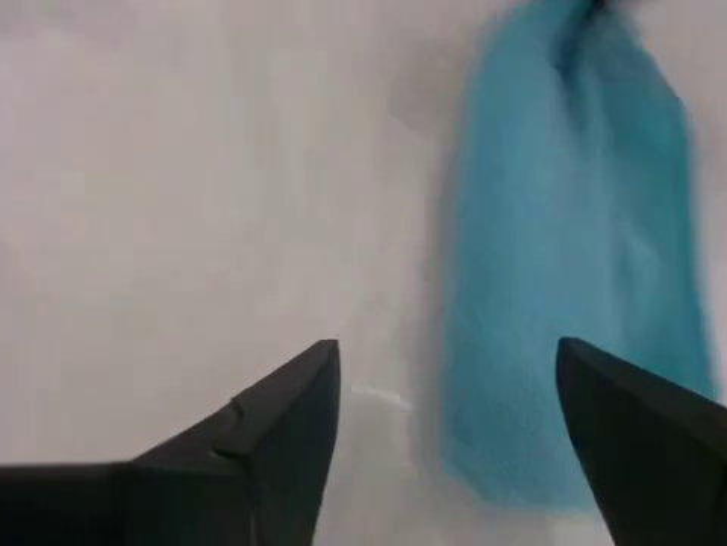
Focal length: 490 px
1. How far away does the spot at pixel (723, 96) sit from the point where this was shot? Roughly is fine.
It's 0.21 meters away.
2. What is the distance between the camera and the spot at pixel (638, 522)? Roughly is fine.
Depth: 0.07 meters.
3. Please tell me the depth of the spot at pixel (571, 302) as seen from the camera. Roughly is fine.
Somewhere near 0.18 meters.
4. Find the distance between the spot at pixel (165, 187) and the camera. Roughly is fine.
It's 0.19 meters away.
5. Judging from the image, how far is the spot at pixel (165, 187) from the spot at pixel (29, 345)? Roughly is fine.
0.07 meters
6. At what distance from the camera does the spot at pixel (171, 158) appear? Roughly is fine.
0.19 meters, roughly.
